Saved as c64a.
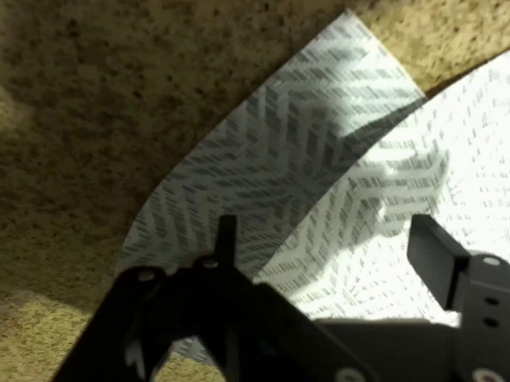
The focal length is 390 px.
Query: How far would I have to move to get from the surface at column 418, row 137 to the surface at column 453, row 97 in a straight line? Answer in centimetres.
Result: ~2.1 cm
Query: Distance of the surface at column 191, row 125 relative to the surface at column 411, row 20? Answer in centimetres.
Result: ~9.0 cm
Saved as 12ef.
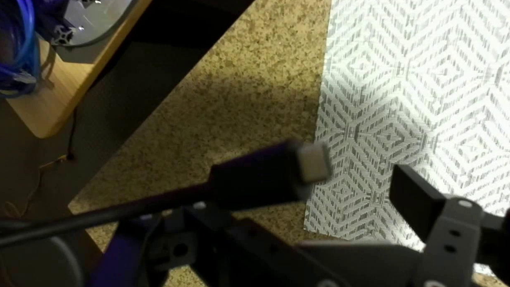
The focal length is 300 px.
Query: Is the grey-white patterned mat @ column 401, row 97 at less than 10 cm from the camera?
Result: no
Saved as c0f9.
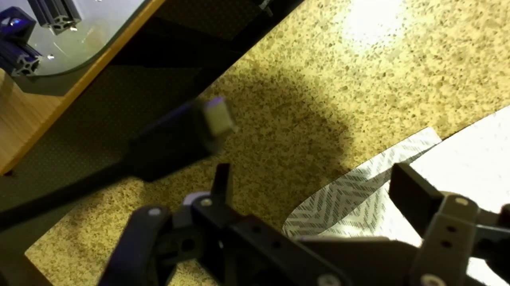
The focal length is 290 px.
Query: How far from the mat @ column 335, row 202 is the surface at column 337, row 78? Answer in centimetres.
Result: ~12.5 cm
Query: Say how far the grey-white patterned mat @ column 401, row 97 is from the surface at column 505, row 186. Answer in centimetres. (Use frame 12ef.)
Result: ~11.6 cm
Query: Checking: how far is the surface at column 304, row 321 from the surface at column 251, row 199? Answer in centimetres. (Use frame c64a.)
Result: ~10.0 cm
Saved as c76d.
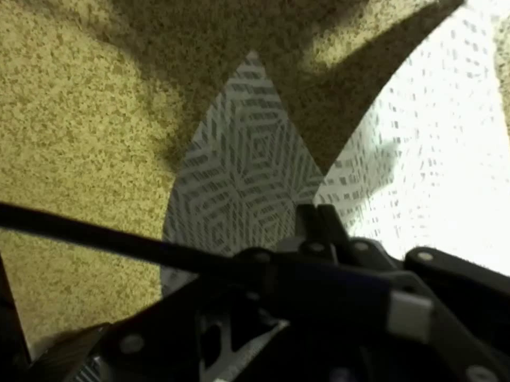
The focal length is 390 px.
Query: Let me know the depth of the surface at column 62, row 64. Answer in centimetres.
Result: ~37.3 cm
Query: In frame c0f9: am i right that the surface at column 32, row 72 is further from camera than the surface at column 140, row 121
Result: no
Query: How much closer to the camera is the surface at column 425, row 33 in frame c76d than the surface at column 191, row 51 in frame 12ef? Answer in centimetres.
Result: 102.6 cm
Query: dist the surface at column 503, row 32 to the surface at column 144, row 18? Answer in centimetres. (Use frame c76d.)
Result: ~27.4 cm
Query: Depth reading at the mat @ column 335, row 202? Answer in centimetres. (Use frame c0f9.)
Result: ~29.9 cm
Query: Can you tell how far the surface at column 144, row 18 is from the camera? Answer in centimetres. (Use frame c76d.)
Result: ~33.2 cm
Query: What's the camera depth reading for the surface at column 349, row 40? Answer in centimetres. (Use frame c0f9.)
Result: ~26.1 cm
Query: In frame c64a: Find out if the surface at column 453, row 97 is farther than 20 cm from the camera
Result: no
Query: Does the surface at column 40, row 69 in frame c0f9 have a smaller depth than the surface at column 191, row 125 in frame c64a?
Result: no
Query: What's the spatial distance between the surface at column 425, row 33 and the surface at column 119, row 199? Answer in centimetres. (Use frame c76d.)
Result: ~33.5 cm
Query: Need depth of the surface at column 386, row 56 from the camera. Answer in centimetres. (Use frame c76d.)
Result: ~29.7 cm
